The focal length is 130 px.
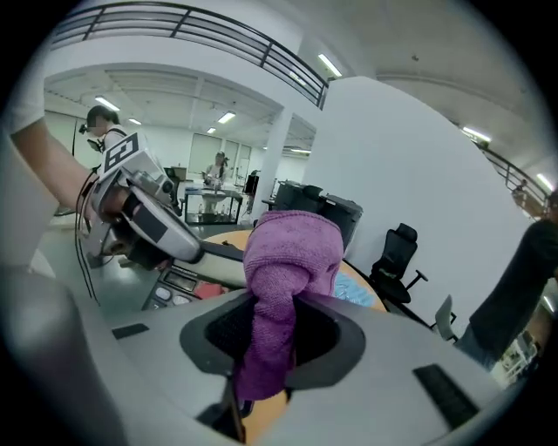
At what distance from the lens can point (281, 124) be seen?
6.514 ft

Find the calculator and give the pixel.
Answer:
(170, 290)

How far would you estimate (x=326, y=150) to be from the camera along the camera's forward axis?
88.75 inches

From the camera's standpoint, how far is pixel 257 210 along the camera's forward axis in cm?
252.3

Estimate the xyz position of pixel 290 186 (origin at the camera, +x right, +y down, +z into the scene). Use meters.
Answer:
(0.230, -0.590, 1.993)

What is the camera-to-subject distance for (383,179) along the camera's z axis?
155.7 centimetres

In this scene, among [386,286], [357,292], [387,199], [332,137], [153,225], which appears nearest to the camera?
[153,225]

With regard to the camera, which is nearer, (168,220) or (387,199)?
(168,220)

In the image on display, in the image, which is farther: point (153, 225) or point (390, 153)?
point (390, 153)

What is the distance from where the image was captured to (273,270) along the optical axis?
8.5 cm

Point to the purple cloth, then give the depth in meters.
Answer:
[292,253], 0.087 meters

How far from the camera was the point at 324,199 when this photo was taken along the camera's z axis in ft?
5.105

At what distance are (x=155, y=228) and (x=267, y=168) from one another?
239.2 cm

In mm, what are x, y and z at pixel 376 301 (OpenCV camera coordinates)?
(492, 380, 499)

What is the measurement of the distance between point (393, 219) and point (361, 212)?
0.534 m

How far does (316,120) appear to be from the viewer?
2.267 meters

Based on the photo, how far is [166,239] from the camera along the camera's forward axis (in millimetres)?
105

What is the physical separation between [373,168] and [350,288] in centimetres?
197.5

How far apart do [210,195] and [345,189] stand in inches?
88.05
